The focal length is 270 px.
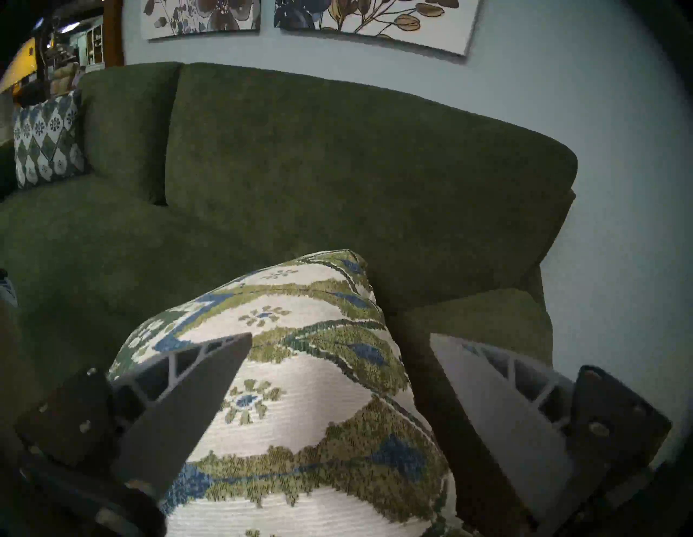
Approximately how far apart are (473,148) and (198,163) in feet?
2.139

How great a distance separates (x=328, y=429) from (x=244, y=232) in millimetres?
602

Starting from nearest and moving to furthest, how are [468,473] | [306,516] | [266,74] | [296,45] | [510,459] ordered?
[510,459] → [306,516] → [468,473] → [266,74] → [296,45]

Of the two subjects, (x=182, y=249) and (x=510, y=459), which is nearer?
(x=510, y=459)

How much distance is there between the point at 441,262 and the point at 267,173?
416 mm

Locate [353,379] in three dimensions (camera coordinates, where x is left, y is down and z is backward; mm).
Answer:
(-7, 74, -169)

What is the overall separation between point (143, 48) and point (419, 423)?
6.162 feet

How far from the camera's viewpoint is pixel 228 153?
610 mm

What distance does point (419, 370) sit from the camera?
12.80 inches

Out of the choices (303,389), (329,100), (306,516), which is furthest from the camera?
(329,100)

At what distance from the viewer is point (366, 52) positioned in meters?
0.698

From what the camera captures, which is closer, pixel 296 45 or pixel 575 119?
pixel 575 119

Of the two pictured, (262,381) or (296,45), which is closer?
(262,381)

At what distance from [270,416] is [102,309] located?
58.1 cm

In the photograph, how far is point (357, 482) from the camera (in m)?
0.119

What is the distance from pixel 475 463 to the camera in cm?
20.1

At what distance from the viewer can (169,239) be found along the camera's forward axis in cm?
68.9

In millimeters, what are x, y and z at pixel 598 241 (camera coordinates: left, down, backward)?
(-770, -74, -663)

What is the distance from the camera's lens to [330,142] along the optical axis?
50.9cm

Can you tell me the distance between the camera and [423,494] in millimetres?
126

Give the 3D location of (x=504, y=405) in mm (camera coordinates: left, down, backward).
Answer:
(-46, 40, -67)

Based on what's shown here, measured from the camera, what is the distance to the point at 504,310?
0.338 metres

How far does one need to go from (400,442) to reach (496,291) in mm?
320
